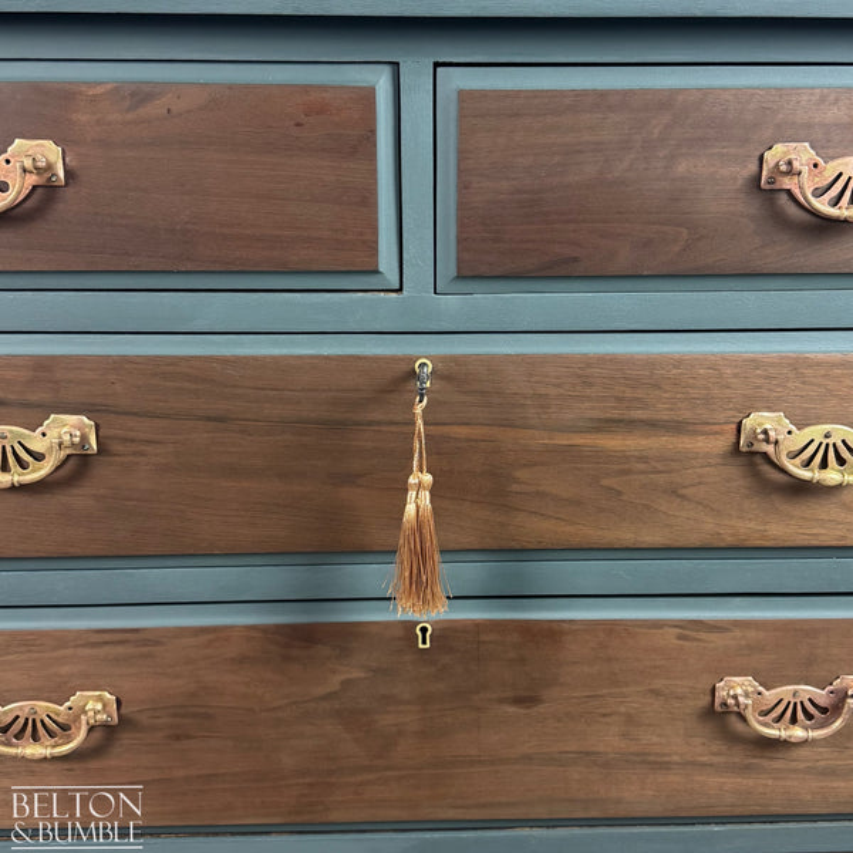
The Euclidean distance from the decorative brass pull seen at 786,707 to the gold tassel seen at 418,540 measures 0.261 metres.
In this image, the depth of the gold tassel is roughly 0.560 metres.
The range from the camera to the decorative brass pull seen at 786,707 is 0.609 metres.
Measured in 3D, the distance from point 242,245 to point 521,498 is 0.224 metres.
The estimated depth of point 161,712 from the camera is 0.602 metres.
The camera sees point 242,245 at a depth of 0.565 metres.
